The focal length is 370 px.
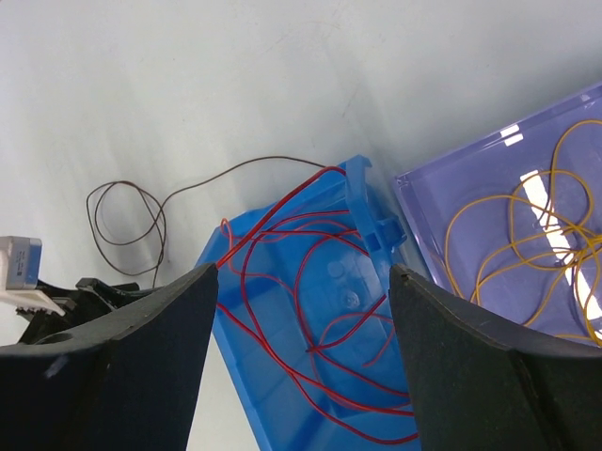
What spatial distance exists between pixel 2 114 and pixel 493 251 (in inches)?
26.93

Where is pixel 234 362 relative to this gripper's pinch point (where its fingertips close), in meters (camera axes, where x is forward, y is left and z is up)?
(0.134, 0.053, -0.087)

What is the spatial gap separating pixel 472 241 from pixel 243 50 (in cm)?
29.5

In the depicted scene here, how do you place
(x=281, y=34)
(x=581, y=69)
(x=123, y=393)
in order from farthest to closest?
(x=281, y=34)
(x=581, y=69)
(x=123, y=393)

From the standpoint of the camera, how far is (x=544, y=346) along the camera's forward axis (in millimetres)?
67

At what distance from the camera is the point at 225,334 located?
286 millimetres

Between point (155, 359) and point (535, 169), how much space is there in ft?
1.003

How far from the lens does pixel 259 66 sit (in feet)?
1.240

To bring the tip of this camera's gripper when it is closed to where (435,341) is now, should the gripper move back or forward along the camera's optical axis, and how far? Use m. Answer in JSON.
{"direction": "back", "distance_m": 0.054}

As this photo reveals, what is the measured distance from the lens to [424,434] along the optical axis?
105 millimetres

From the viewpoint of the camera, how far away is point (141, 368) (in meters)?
0.081

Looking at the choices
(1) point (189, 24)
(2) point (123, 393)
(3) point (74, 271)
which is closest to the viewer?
(2) point (123, 393)

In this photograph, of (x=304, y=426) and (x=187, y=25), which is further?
(x=187, y=25)

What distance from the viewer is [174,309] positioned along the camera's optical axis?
10.0cm

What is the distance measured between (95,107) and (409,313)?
50.1cm

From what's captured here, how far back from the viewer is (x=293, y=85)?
36.5cm

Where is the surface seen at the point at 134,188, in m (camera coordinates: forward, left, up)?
(0.457, 0.214, 0.050)

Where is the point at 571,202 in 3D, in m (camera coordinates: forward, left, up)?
(0.281, -0.205, 0.020)

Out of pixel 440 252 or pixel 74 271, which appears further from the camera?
pixel 74 271

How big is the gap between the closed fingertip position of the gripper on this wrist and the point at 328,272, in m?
0.216

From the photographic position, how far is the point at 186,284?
0.115 m

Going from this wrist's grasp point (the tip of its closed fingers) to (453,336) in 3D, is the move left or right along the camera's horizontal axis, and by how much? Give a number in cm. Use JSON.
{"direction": "right", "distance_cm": 3.6}

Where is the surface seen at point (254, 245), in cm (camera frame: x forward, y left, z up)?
(34.3, 4.7, -1.6)

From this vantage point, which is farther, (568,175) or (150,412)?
(568,175)

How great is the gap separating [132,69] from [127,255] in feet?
0.757

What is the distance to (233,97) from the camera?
1.287 ft

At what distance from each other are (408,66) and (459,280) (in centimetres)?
19.3
